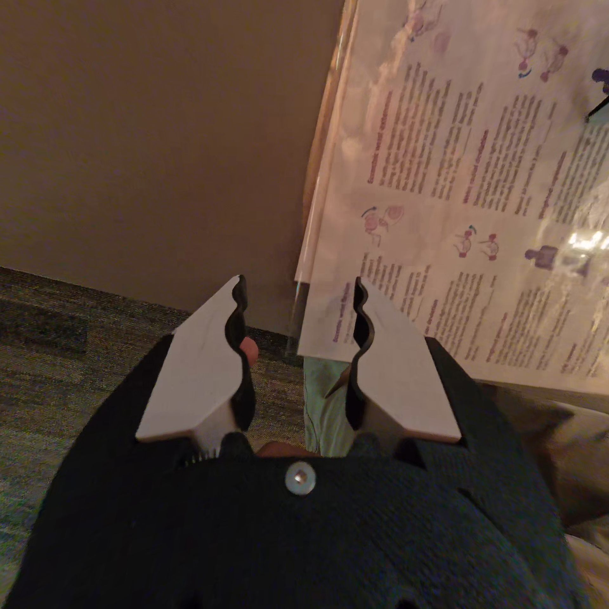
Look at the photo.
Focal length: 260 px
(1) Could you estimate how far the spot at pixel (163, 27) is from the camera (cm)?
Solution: I'd say 12.5 cm.
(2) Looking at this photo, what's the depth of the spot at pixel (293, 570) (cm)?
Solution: I'd estimate 4.0 cm.
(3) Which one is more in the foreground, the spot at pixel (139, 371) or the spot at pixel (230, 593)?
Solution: The spot at pixel (230, 593), it seems.
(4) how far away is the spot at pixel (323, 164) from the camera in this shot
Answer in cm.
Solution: I'd estimate 14.5 cm.
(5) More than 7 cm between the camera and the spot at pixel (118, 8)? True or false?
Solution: True.
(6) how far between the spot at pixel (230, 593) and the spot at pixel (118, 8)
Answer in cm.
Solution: About 21.7 cm.
